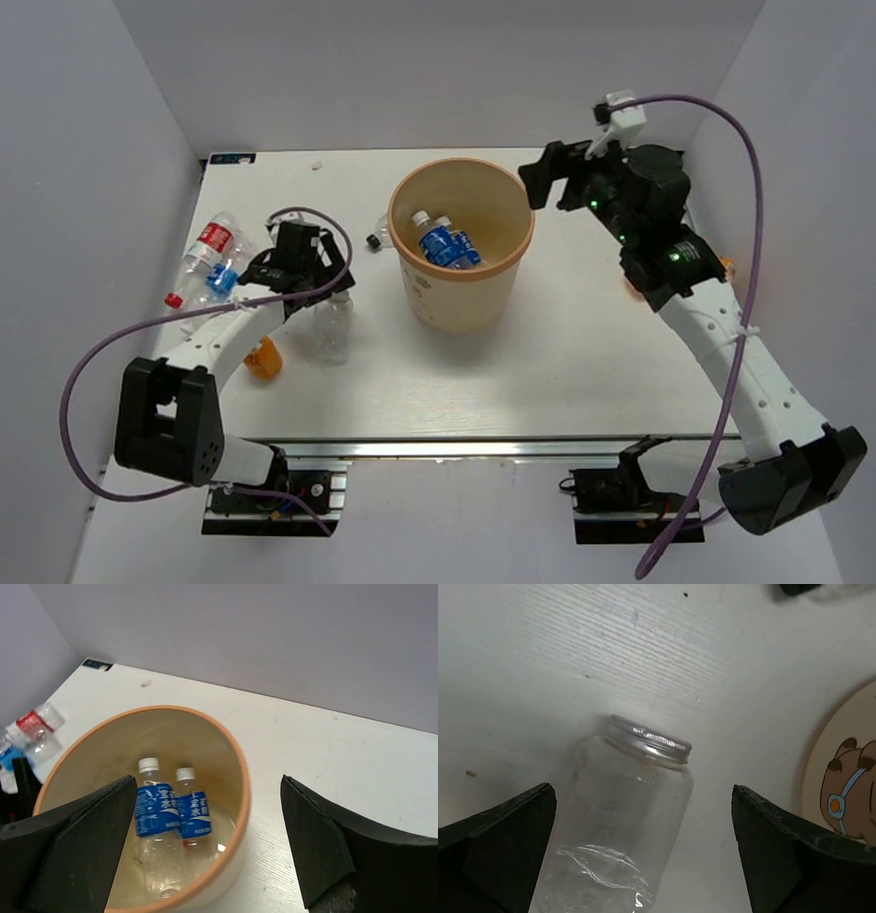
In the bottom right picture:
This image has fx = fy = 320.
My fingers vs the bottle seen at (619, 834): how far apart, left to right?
Left: 0.015 meters
